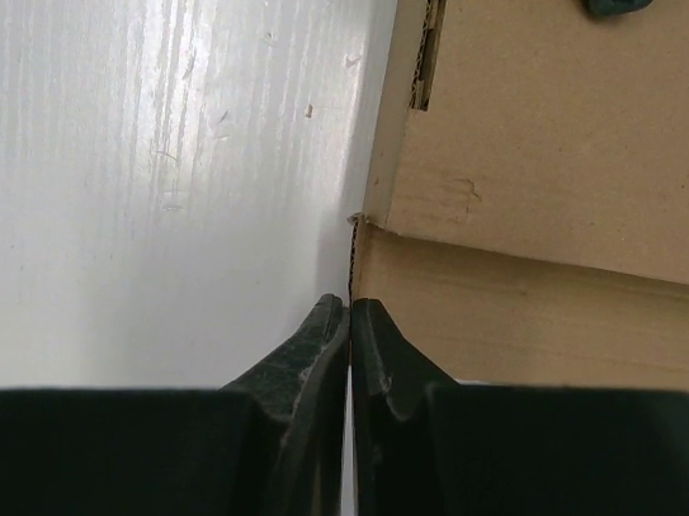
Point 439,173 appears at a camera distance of 12.4 cm.
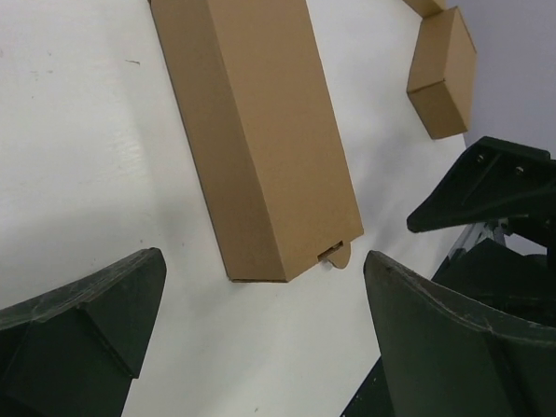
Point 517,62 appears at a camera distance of 60.4 cm.
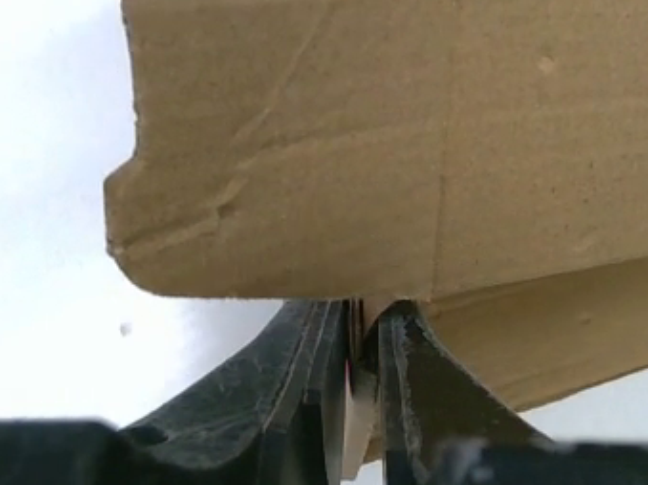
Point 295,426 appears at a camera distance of 7.9 cm.
